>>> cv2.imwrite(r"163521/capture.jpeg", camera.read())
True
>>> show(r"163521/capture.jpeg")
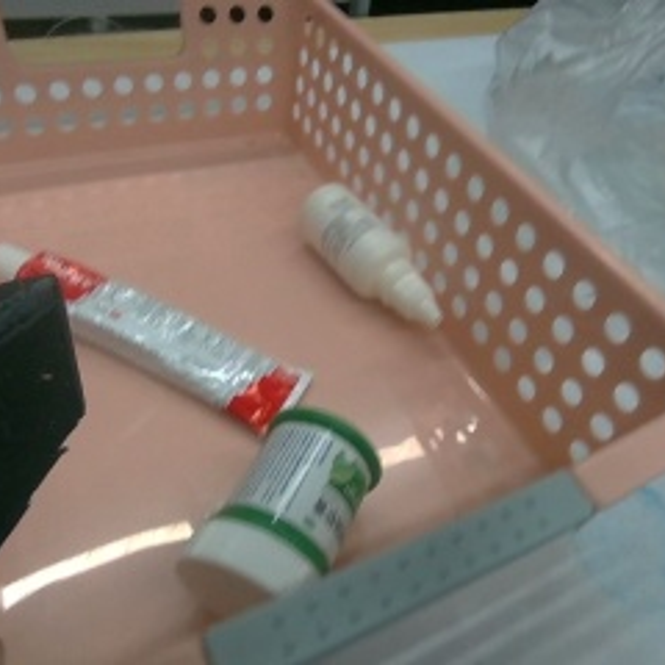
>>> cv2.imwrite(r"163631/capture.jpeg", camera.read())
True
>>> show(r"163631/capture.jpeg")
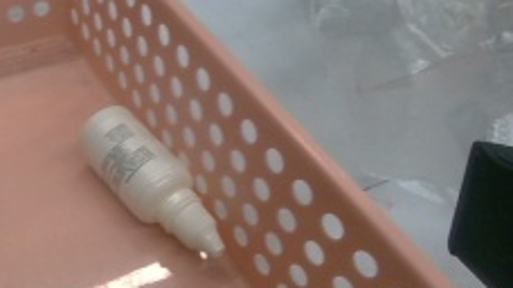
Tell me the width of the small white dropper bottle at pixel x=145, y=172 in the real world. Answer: 3.1 centimetres
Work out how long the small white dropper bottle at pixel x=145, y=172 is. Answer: 8.3 centimetres
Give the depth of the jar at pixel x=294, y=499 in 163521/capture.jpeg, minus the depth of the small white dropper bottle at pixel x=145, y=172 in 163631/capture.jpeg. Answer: -4.4 centimetres
